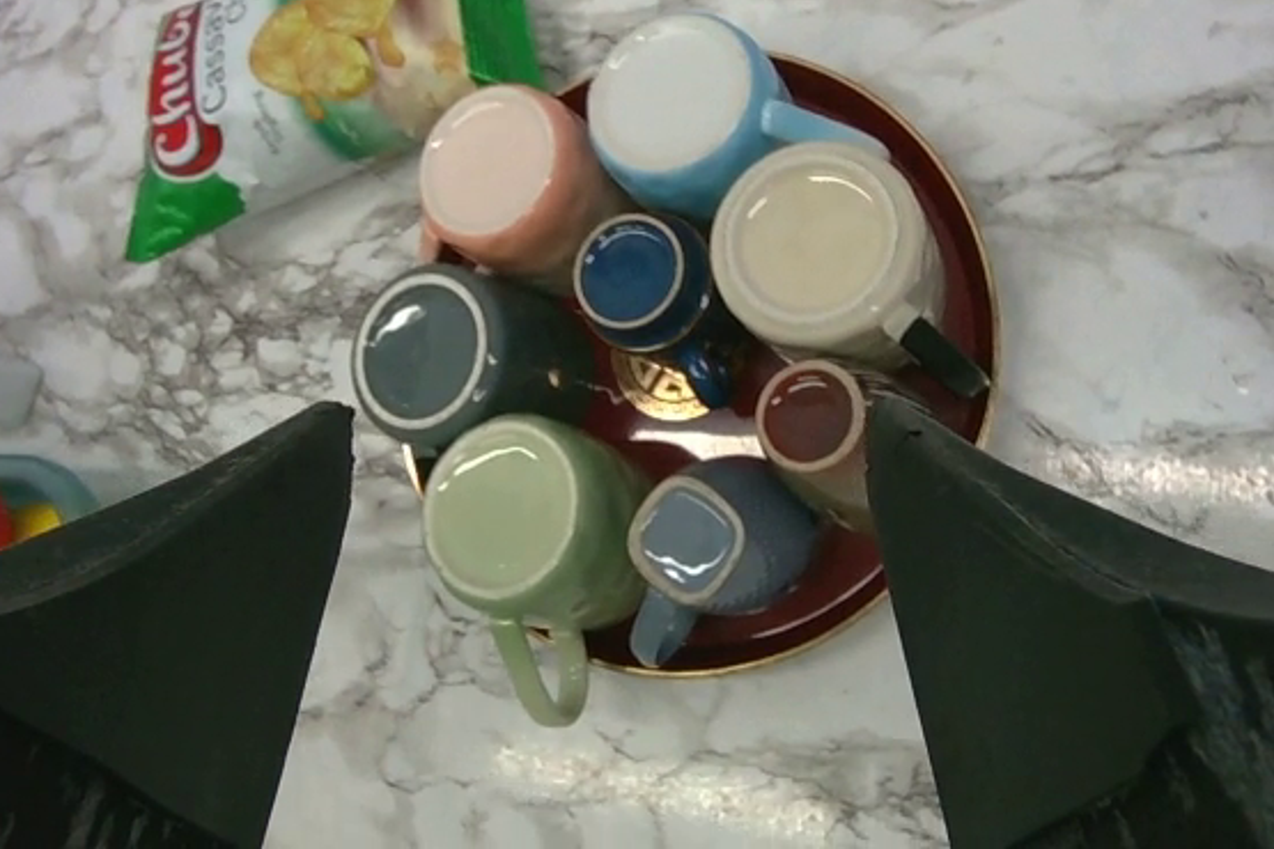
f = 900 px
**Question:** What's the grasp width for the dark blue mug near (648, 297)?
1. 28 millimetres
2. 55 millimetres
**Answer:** 2. 55 millimetres

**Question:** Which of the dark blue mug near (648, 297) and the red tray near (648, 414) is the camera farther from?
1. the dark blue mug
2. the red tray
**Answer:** 2. the red tray

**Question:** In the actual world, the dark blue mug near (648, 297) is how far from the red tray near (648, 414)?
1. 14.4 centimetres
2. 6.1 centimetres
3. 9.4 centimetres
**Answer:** 3. 9.4 centimetres

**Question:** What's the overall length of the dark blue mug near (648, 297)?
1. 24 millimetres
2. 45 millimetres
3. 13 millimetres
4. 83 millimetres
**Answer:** 4. 83 millimetres

